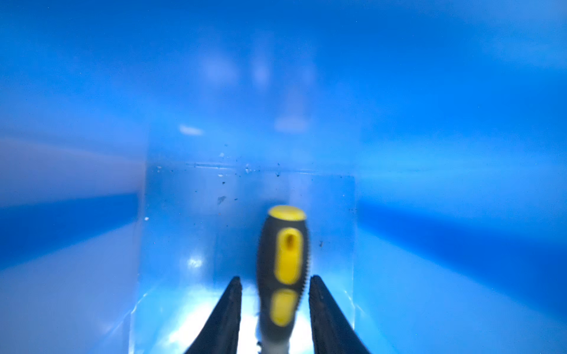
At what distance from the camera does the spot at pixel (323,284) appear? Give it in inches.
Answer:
I'd say 3.3in.
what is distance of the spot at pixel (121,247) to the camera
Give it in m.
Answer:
Roughly 0.097m.
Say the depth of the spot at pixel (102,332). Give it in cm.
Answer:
Somewhere near 8.7cm.
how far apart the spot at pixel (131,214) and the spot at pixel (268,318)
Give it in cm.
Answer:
That's roughly 8.4cm.
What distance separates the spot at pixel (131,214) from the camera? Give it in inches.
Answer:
4.0in or so.
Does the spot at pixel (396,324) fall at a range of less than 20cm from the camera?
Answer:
Yes.
